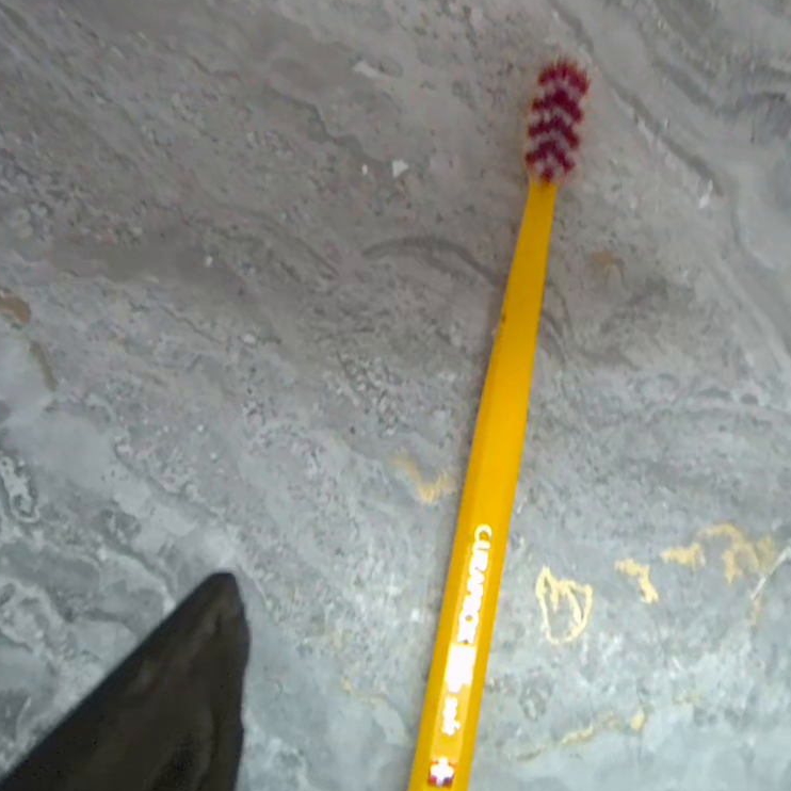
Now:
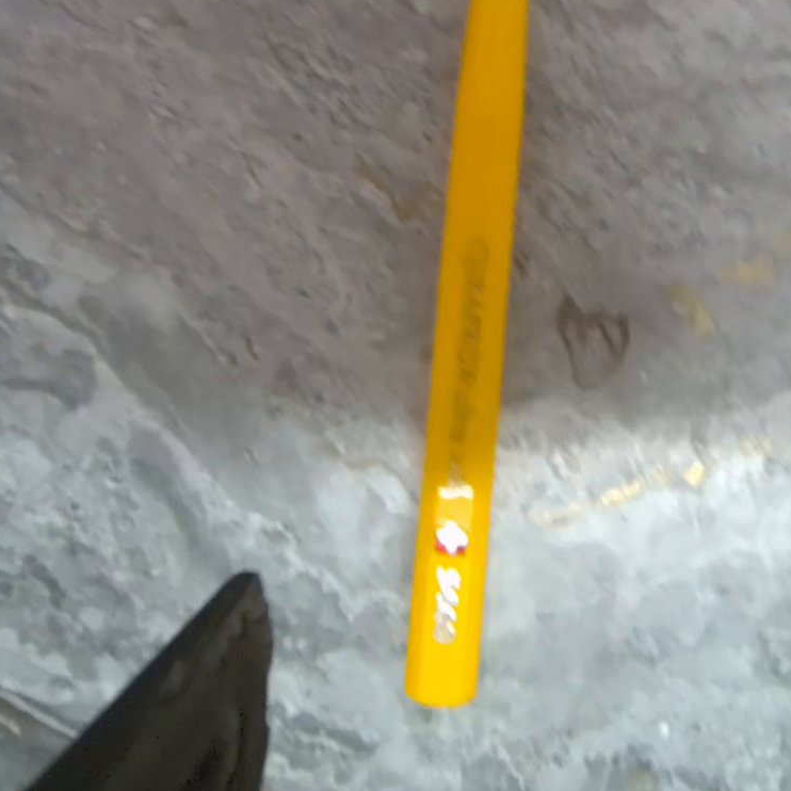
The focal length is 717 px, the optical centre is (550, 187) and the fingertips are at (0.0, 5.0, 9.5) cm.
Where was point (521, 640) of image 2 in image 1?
out of view
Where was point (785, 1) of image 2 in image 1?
[718, 355]
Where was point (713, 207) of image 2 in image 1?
[661, 503]
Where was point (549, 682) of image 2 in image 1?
out of view
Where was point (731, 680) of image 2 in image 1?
out of view
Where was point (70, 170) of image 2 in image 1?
[173, 444]
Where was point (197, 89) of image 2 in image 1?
[281, 389]
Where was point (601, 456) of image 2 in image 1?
[564, 702]
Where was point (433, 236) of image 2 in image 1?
[448, 513]
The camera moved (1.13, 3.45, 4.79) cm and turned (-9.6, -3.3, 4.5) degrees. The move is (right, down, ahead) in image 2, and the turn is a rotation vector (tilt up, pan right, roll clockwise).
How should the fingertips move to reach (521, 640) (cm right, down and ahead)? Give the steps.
Same point in image 1: out of view, so can't triangulate
Depth by eye ≈ 13.8 cm
Right of the camera ≈ -0.5 cm
Down from the camera ≈ 8.1 cm
Offset = (right, down, depth) − fingertips = (-0.5, 8.1, 13.8) − (0.0, 5.0, 9.5) = (-0.5, 3.1, 4.3) cm
Between the fingers? no
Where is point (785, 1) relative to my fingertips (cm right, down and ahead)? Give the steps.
Same point in image 1: (718, 355)
Lens distortion: small, but non-square pixels can throw off triangulation
Depth by eye ≈ 12.2 cm
Right of the camera ≈ 4.0 cm
Down from the camera ≈ -3.0 cm
Offset = (right, down, depth) − fingertips = (4.0, -3.0, 12.2) − (0.0, 5.0, 9.5) = (4.0, -8.0, 2.7) cm
Between the fingers? no
